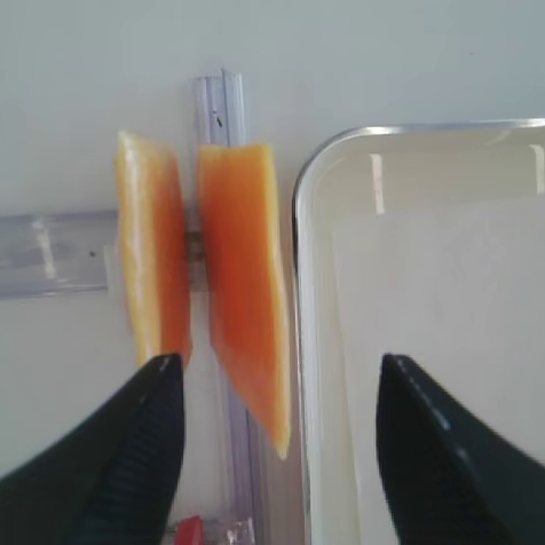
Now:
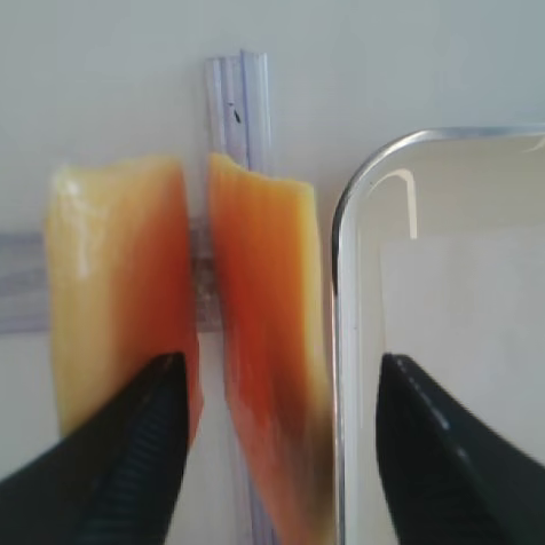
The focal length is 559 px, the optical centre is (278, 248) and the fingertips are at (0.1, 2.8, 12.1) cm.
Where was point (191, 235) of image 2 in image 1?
[185, 213]
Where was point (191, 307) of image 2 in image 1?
[185, 272]
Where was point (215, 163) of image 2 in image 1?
[203, 151]
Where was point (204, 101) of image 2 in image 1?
[193, 109]
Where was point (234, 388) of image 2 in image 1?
[218, 335]
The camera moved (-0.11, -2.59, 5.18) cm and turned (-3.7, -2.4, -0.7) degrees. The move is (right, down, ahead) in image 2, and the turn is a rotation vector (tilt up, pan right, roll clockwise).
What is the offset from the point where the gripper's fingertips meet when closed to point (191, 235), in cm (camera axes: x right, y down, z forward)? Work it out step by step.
In image 1: (185, 213)
Lens distortion: small
Corrected for the turn = (185, 213) rotated by (3.7, 2.4, 0.7) degrees = (209, 176)
Parallax in y = 176 - 235 = -59 px
Pixels from centre = 176 - 248 = -72 px
Depth = (focal length × move down - pixels from centre × move ahead) / parallax = (559 × (-2.59) - (-72) × 5.18) / (-59) = (-1447.81 - (-372.96)) / (-59) = -1074.85 / (-59) = 18.2 cm
Right of the camera = (x - centre x) × depth / focal length = (191 - 278) × 18.2 / 559 = -2.8 cm
Down from the camera = (y - centre y) × depth / focal length = (235 - 248) × 18.2 / 559 = -0.4 cm
Offset = (right, down, depth) - fingertips = (-2.8, -0.4, 18.2) - (0.1, 2.8, 12.1) = (-2.9, -3.2, 6.1) cm
Would the fingertips close on that exact spot? no
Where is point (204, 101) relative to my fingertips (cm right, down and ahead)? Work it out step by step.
In image 1: (193, 109)
Lens distortion: small
Corrected for the turn = (193, 109) rotated by (3.7, 2.4, 0.7) degrees = (217, 70)
Parallax in y = 70 - 101 = -31 px
Pixels from centre = 70 - 248 = -178 px
Depth = (focal length × move down - pixels from centre × move ahead) / parallax = (559 × (-2.59) - (-178) × 5.18) / (-31) = (-1447.81 - (-922.04)) / (-31) = -525.77 / (-31) = 17.0 cm
Right of the camera = (x - centre x) × depth / focal length = (204 - 278) × 17.0 / 559 = -2.3 cm
Down from the camera = (y - centre y) × depth / focal length = (101 - 248) × 17.0 / 559 = -4.5 cm
Offset = (right, down, depth) - fingertips = (-2.3, -4.5, 17.0) - (0.1, 2.8, 12.1) = (-2.4, -7.3, 4.9) cm
Would the fingertips close on that exact spot? no
